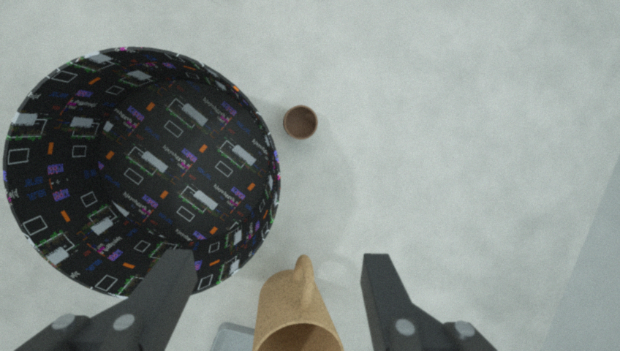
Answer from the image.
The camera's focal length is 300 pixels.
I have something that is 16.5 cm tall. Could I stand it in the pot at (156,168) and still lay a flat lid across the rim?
No.
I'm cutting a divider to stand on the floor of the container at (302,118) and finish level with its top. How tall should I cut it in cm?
Approximately 1.7 cm.
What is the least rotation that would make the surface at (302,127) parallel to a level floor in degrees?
Approximately 0°.
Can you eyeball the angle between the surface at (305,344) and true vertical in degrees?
Approximately 3°.
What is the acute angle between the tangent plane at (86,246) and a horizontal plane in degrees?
Approximately 87°.
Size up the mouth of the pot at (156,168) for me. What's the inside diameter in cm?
Approximately 17.5 cm.
